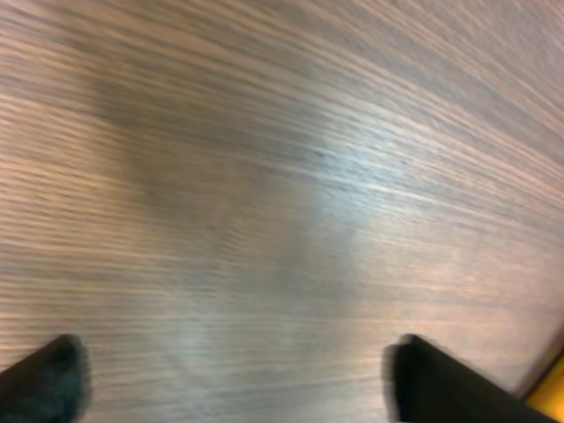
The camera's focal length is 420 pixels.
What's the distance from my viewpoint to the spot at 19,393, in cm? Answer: 6.4 cm
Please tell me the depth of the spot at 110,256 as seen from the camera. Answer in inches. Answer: 5.0 in
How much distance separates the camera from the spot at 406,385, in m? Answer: 0.091 m
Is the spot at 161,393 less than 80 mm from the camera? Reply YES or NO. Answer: NO
